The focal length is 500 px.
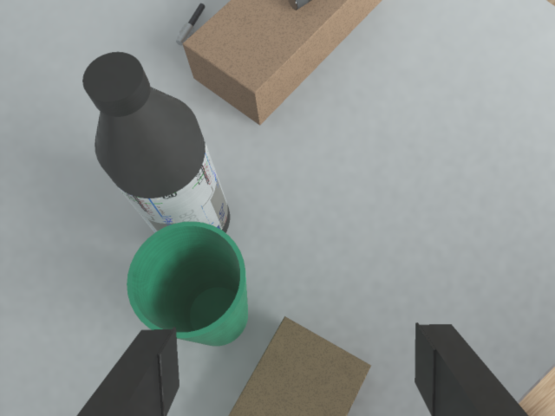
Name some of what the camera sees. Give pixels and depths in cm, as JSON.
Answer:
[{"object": "bottle", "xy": [153, 146], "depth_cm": 27.4}, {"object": "cup", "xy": [190, 283], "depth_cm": 36.9}, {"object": "plug", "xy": [189, 25], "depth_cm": 49.1}, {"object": "box", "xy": [302, 377], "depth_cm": 34.1}]

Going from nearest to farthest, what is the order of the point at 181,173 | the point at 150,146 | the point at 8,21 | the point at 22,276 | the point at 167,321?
1. the point at 150,146
2. the point at 181,173
3. the point at 167,321
4. the point at 22,276
5. the point at 8,21

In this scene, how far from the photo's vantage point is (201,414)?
36.3cm

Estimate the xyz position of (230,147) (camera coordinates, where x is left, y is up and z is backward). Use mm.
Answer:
(42, 54, -447)

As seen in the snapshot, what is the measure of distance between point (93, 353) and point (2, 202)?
162mm

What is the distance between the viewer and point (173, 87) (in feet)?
1.560

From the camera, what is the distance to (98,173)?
444mm

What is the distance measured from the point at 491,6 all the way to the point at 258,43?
0.243 m

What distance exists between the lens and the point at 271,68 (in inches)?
16.45

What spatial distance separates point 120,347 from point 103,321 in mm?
25

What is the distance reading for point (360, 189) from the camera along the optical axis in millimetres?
426

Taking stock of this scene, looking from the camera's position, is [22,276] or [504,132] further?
[504,132]

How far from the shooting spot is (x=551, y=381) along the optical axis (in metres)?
1.167

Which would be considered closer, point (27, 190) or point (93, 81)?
point (93, 81)

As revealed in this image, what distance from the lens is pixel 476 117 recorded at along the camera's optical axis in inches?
17.60

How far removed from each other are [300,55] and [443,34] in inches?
6.05

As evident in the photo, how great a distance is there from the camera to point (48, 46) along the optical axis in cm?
50.3

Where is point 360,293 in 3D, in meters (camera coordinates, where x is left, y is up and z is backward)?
(-0.064, -0.066, -0.391)
